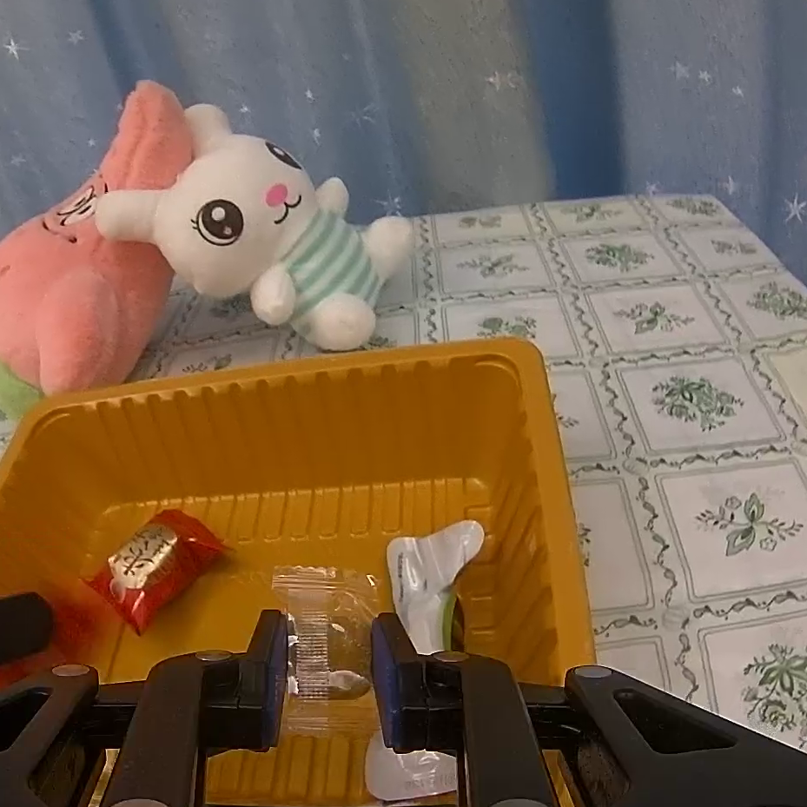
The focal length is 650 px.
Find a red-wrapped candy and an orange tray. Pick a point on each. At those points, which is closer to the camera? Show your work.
Red-wrapped candy: pixel (173, 547), depth ≈ 29.6 cm
Orange tray: pixel (313, 461), depth ≈ 32.6 cm
Comparison: 29.6 < 32.6
Answer: red-wrapped candy
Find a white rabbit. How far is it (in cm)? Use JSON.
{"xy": [241, 221], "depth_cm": 36.8}
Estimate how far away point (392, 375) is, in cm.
29.3
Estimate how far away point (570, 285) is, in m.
0.43
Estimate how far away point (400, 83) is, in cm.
53.9
